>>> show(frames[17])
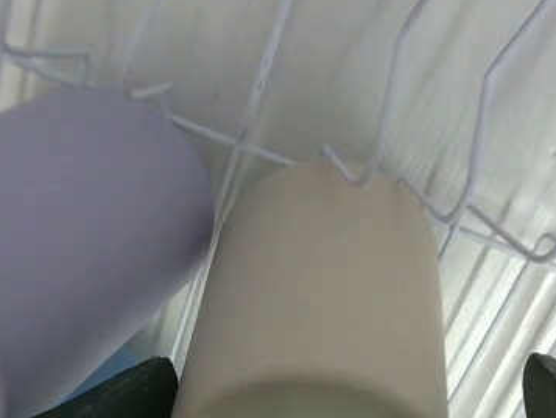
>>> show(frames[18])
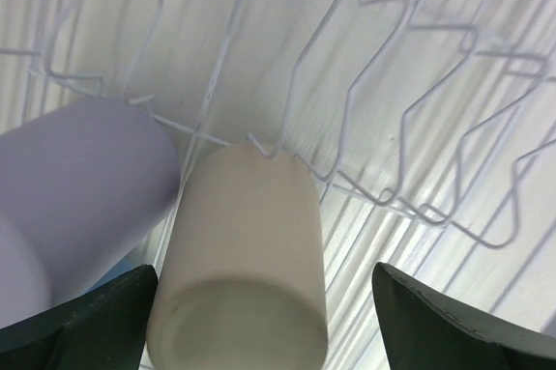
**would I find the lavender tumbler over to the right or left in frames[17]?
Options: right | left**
left

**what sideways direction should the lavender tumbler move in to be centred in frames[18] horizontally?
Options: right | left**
right

